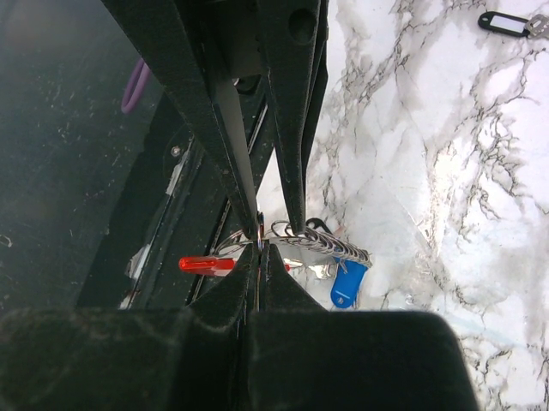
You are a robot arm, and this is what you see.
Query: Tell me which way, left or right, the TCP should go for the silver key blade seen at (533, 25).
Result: right
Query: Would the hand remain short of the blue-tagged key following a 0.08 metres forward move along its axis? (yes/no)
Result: no
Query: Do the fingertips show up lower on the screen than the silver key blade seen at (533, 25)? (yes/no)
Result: yes
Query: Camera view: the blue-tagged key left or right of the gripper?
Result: right
